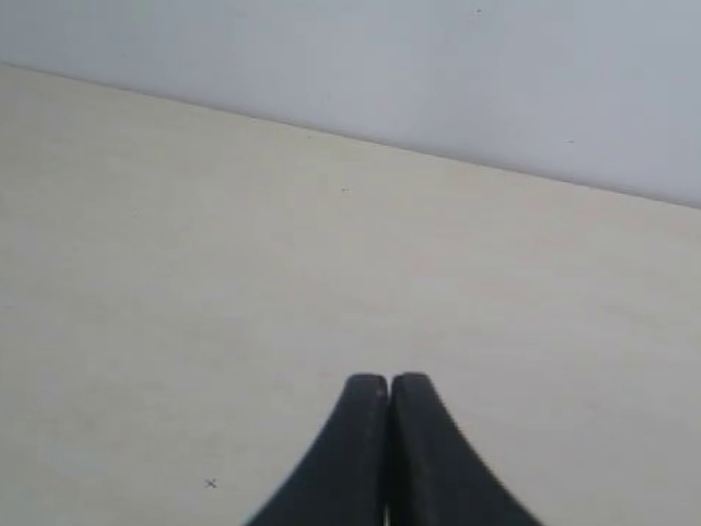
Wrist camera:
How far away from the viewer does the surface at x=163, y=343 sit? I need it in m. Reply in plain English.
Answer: Along the camera's viewing axis, the surface at x=163, y=343 is 0.608 metres out.
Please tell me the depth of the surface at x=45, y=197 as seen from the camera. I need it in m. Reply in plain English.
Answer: Along the camera's viewing axis, the surface at x=45, y=197 is 0.745 metres out.
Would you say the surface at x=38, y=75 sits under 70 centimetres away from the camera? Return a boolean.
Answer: False
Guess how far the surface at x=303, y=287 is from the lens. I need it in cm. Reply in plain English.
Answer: The surface at x=303, y=287 sits 63.3 centimetres from the camera.
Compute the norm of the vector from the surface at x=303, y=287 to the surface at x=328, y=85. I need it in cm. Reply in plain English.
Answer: The segment joining the surface at x=303, y=287 and the surface at x=328, y=85 has a length of 23.8 centimetres.
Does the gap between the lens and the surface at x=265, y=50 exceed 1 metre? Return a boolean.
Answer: False
